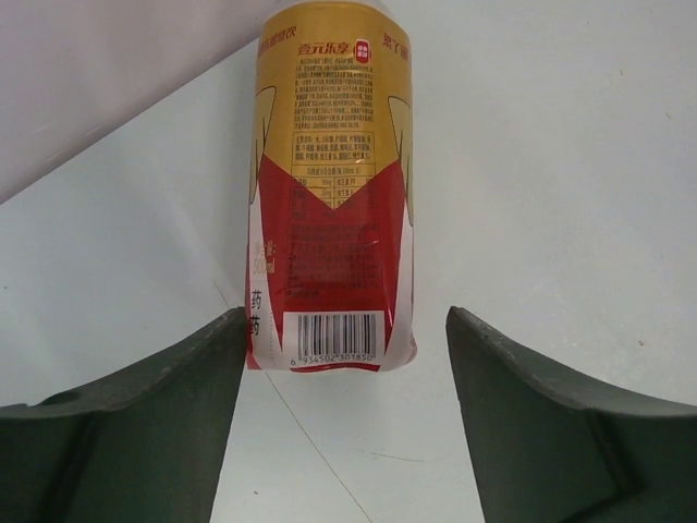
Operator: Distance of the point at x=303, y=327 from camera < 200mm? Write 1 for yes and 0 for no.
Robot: 1
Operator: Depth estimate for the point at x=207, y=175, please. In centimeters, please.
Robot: 21.0cm
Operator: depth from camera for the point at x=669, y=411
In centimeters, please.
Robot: 6.0cm
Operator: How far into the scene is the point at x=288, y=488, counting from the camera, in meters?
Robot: 0.202m
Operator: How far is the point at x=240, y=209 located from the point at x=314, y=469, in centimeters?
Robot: 13.0cm
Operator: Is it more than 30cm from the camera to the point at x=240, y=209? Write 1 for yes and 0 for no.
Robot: 0
